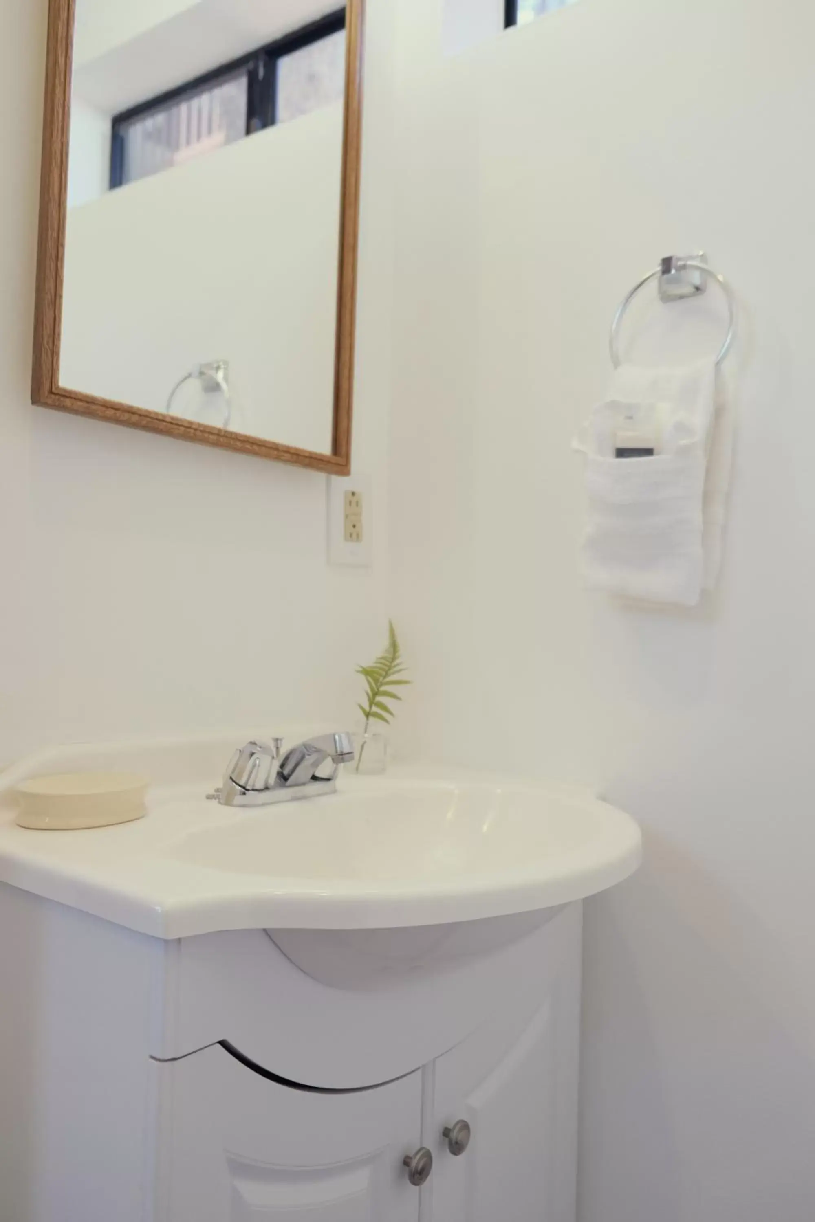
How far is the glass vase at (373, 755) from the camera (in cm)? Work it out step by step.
Edge pixels: (370, 730), (370, 775)
Physical span ≈ 6.1 cm
Span in pixels = 775 − 730 = 45 px
Focal length ≈ 880 px
Depth = focal length × physical span ÷ span in pixels = 880 × 6.1 ÷ 45 = 119.3 cm
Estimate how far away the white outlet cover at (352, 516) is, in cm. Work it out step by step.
Edge pixels: (349, 476), (350, 566)
Physical span ≈ 13.6 cm
Span in pixels = √((350 − 349)² + (566 − 476)²) = 90 px
Depth = focal length × physical span ÷ span in pixels = 880 × 13.6 ÷ 90 = 133.0 cm
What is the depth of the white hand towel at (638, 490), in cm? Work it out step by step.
Edge pixels: (656, 367), (656, 605)
Physical span ≈ 28.1 cm
Span in pixels = 605 − 367 = 238 px
Depth = focal length × physical span ÷ span in pixels = 880 × 28.1 ÷ 238 = 103.9 cm
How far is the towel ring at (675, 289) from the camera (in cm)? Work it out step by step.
Edge pixels: (612, 319), (735, 319)
Physical span ≈ 15.0 cm
Span in pixels = 735 − 612 = 123 px
Depth = focal length × physical span ÷ span in pixels = 880 × 15.0 ÷ 123 = 107.3 cm
